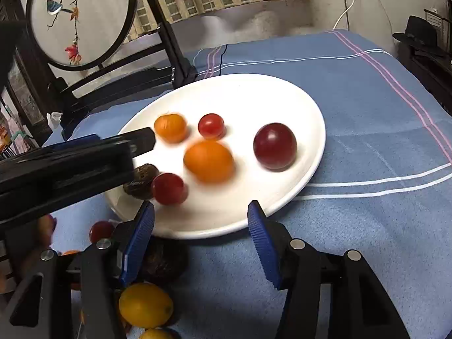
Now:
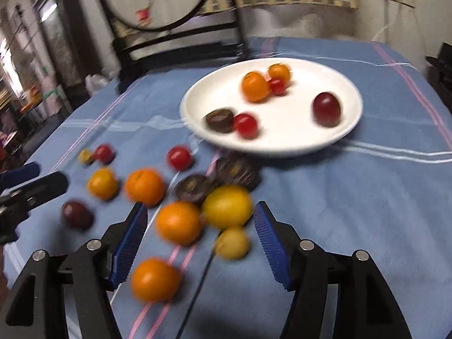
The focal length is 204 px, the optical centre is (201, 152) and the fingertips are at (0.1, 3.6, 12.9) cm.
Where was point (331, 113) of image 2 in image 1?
[282, 151]
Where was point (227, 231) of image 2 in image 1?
[145, 334]
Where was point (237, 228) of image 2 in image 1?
[156, 330]
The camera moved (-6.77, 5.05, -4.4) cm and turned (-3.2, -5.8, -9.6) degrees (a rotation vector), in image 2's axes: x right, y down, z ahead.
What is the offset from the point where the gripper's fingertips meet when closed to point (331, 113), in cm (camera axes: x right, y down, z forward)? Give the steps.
In image 1: (282, 151)
Lens distortion: too large to triangulate
Depth ≈ 19.8 cm
Right of the camera ≈ 15.1 cm
Down from the camera ≈ -4.6 cm
Offset = (right, down, depth) - fingertips = (15.1, -4.6, 19.8) - (0.1, 3.6, 12.9) = (15.0, -8.2, 6.9) cm
If I closed now, would that point be between the fingertips? no
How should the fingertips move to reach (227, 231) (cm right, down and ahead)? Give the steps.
In image 1: (145, 334)
Lens distortion: too large to triangulate
Depth ≈ 14.8 cm
Right of the camera ≈ 2.0 cm
Down from the camera ≈ 6.0 cm
Offset = (right, down, depth) - fingertips = (2.0, 6.0, 14.8) - (0.1, 3.6, 12.9) = (1.9, 2.4, 1.9) cm
If I closed now, would that point be between the fingertips? no
